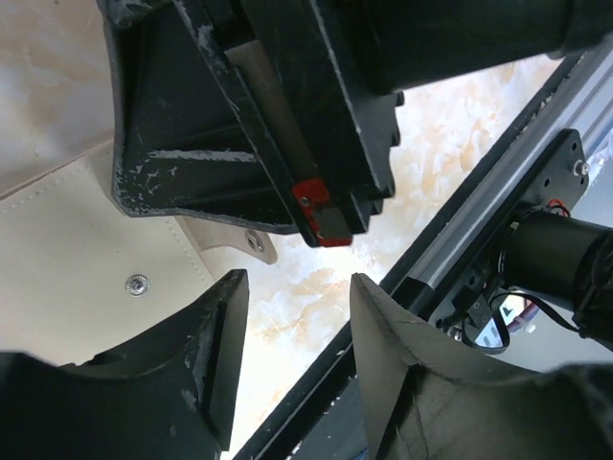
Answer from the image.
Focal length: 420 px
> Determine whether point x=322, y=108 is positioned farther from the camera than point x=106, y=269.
no
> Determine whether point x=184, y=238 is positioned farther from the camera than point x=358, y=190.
yes
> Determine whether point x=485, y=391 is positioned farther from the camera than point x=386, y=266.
no
